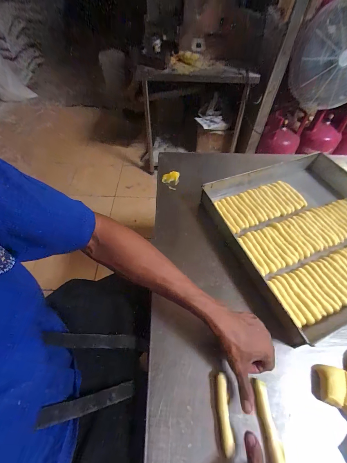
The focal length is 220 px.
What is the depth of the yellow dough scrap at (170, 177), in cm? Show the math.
Edges: (161, 178), (179, 178)
Actual size ≈ 5.3 cm
Size in the image = 179 − 161 = 18 px
Distance from the camera = focal length × actual size ÷ size in the image = 220 × 5.3 ÷ 18 = 64.8 cm
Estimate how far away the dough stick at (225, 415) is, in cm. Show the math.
Edges: (219, 372), (229, 458)
Actual size ≈ 13.4 cm
Size in the image = √((229 − 219)² + (458 − 372)²) = 87 px
Distance from the camera = focal length × actual size ÷ size in the image = 220 × 13.4 ÷ 87 = 33.9 cm
